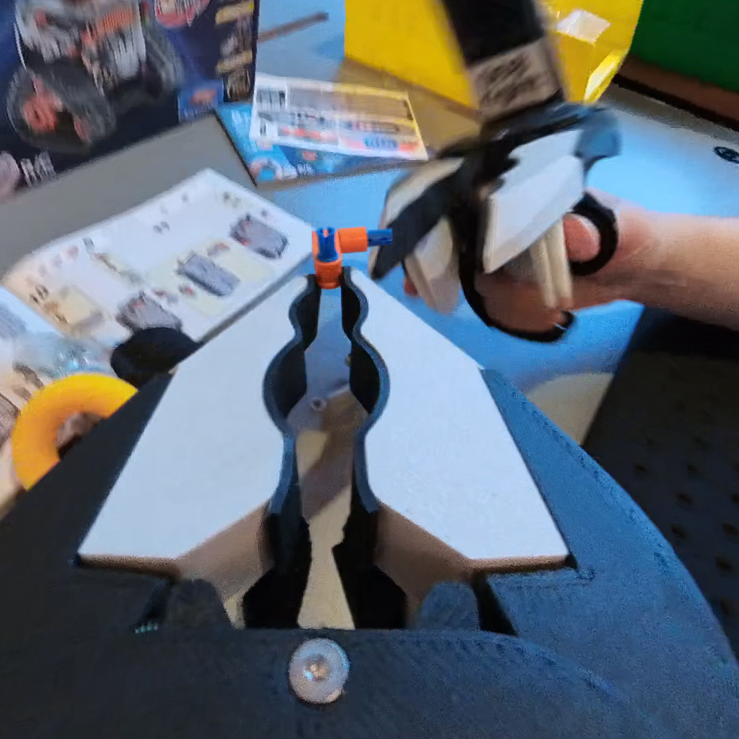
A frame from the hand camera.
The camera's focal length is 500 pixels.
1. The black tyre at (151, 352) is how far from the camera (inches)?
9.2 in
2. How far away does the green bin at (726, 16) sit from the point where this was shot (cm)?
59.5 cm
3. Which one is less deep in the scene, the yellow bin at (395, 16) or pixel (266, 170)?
pixel (266, 170)
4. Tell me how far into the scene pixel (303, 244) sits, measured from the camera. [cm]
36.8 cm
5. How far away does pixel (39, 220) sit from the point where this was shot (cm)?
33.1 cm
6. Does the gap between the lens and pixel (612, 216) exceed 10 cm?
yes
